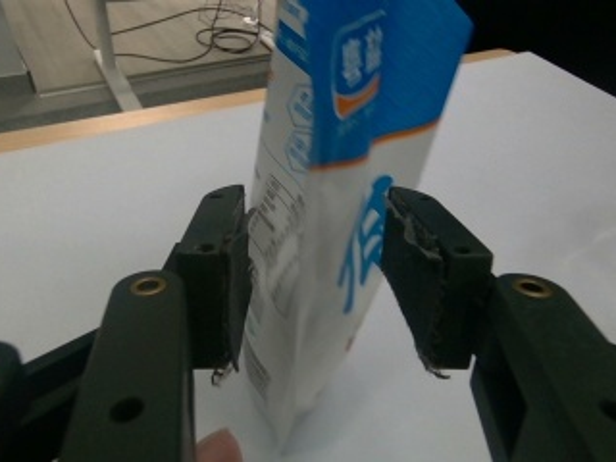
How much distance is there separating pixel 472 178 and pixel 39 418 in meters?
0.351

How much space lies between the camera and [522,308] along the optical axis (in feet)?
0.231

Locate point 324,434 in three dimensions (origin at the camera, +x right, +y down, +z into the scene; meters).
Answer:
(0.007, 0.095, 0.194)

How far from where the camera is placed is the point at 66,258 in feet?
0.761

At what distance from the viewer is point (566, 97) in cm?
49.8

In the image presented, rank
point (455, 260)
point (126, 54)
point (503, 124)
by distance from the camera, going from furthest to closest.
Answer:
1. point (126, 54)
2. point (503, 124)
3. point (455, 260)

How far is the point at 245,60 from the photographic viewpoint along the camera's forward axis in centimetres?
182.9

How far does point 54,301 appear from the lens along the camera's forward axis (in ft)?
0.701

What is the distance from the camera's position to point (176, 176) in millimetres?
295

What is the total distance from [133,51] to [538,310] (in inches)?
77.57

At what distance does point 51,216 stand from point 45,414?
0.227m

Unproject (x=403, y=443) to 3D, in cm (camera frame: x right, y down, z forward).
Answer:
(4.5, 10.0, 19.8)

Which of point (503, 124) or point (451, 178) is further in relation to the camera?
point (503, 124)

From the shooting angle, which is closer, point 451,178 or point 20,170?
point 20,170

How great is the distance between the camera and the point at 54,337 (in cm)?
20.1

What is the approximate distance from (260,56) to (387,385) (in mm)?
1895

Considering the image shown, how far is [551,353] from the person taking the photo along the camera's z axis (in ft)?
0.201
